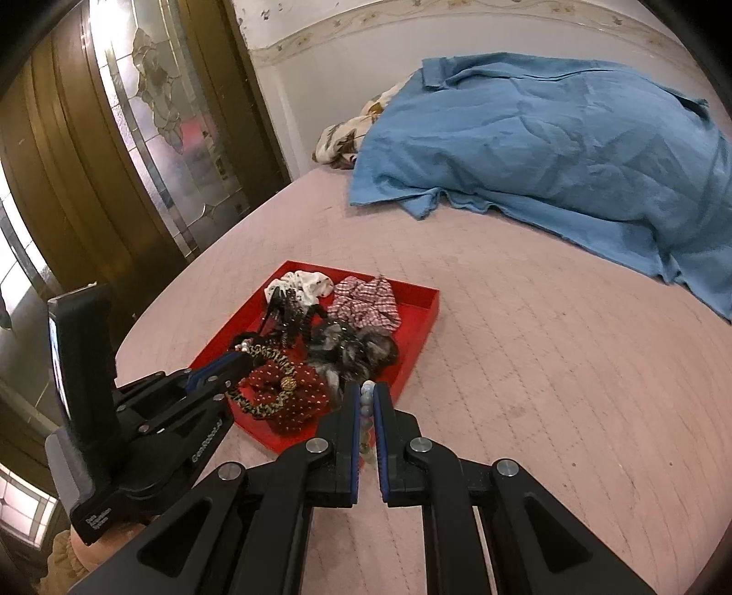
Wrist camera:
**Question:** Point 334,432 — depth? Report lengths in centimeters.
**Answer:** 8.6

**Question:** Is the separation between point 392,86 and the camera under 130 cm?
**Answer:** yes

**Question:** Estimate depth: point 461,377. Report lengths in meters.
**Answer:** 0.273

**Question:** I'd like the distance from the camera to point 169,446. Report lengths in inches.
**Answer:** 3.9

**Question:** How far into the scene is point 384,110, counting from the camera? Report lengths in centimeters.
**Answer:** 59.5

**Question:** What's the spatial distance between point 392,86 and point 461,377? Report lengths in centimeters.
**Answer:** 91.8

